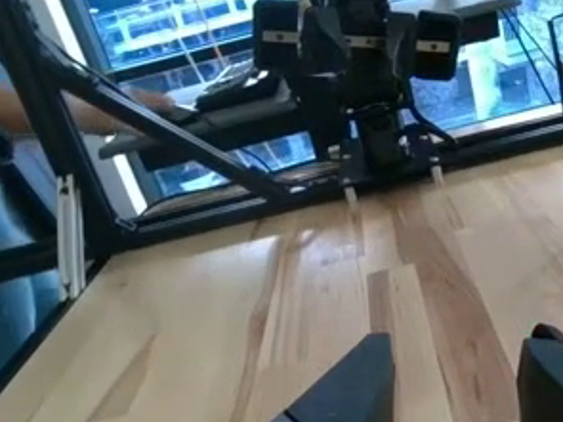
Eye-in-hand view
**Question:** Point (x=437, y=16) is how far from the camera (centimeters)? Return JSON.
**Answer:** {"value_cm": 55.4}

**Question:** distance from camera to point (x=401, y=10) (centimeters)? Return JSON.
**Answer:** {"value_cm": 56.4}

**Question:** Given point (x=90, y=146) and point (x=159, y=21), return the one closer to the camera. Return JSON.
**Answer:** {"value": "point (x=90, y=146)"}

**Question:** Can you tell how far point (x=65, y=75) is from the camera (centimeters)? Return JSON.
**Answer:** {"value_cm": 73.8}

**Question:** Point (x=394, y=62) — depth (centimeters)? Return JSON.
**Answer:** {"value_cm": 56.4}

